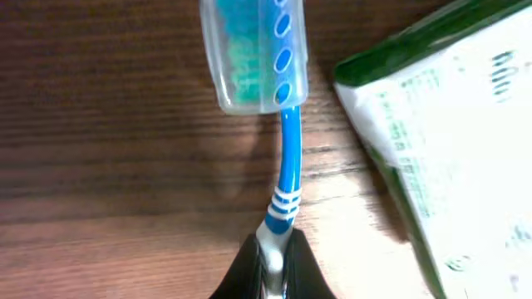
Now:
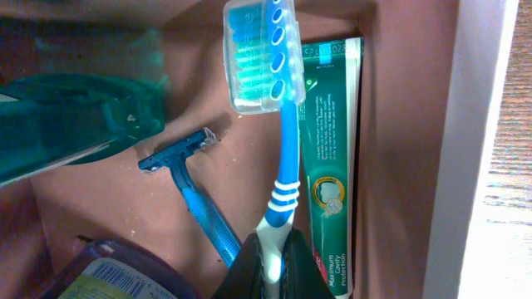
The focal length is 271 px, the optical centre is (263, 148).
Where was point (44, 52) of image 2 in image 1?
out of view
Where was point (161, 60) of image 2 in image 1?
out of view
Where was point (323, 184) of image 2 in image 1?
out of view
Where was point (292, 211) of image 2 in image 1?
moved
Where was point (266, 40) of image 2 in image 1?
moved
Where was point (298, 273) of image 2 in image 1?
on the gripper
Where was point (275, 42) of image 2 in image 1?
moved
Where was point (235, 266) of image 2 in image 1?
on the gripper
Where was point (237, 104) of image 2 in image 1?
moved
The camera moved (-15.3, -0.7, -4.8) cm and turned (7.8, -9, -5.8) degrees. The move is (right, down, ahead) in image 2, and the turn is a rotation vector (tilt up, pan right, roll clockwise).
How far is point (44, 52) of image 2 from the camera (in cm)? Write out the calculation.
In image 1: out of view, so can't triangulate
Depth by eye ≈ 14.2 cm
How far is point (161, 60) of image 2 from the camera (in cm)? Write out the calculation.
In image 1: out of view, so can't triangulate
Depth by eye ≈ 13.9 cm
